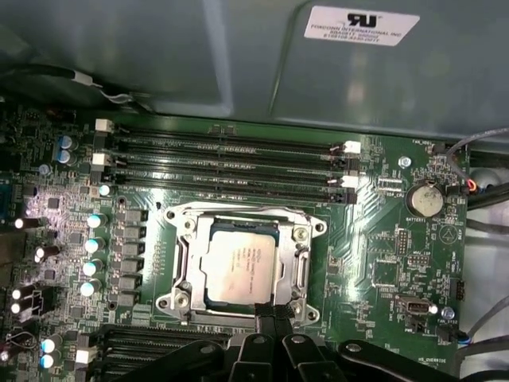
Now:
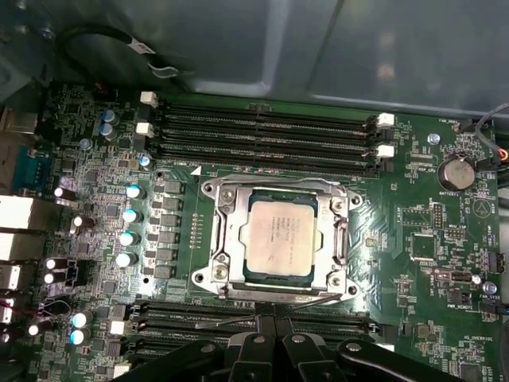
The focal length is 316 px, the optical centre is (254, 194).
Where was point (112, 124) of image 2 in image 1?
[70, 150]
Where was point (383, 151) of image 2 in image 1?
[348, 182]
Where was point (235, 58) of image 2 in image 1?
[190, 88]
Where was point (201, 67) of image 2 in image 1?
[157, 93]
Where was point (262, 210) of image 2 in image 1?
[223, 240]
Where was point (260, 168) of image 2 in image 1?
[223, 194]
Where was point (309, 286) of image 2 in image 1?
hidden
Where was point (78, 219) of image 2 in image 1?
[40, 250]
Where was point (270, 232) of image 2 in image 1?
[231, 262]
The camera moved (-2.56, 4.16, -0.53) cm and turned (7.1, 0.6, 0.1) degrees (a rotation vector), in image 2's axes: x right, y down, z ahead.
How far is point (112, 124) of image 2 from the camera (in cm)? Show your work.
Same point in image 1: (70, 150)
Lens distortion: small
With the camera's turn undone = (70, 150) rotated by (-7.1, -0.6, -0.1) degrees = (67, 190)
Shift in y = 190 - 124 = 66 px
Pixels from centre = 190 - 194 = -4 px
Depth = (focal length · move down - pixels from centre · move ahead) / shift = (316 · 4.16 - (-4) · (-0.53)) / 66 = (1314.56 - 2.12) / 66 = 1312.44 / 66 = 19.9 cm
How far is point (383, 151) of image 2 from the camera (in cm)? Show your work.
Same point in image 1: (348, 182)
Lens distortion: small
With the camera's turn undone = (348, 182) rotated by (-7.1, -0.6, -0.1) degrees = (345, 221)
Shift in y = 221 - 151 = 70 px
Pixels from centre = 221 - 194 = 27 px
Depth = (focal length · move down - pixels from centre · move ahead) / shift = (316 · 4.16 - 27 · (-0.53)) / 70 = (1314.56 - (-14.31)) / 70 = 1328.87 / 70 = 19.0 cm
